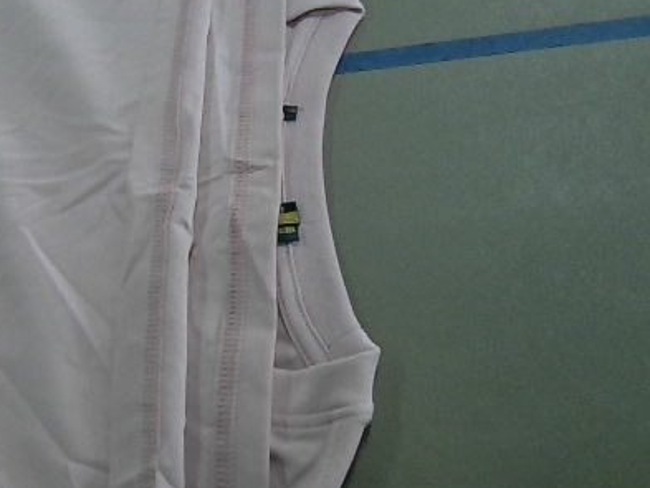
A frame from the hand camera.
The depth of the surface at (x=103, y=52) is 0.342 metres.
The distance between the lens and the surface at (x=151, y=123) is 0.319 metres.
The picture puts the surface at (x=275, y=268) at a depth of 0.279 metres.
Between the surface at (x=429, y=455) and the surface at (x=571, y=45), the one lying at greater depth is the surface at (x=571, y=45).
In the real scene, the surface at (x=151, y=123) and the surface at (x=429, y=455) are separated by 0.175 metres, point to point.
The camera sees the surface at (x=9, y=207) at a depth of 0.314 metres.
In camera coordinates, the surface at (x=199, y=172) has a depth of 0.305 metres.
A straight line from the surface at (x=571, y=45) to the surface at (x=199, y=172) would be 0.156 metres long.
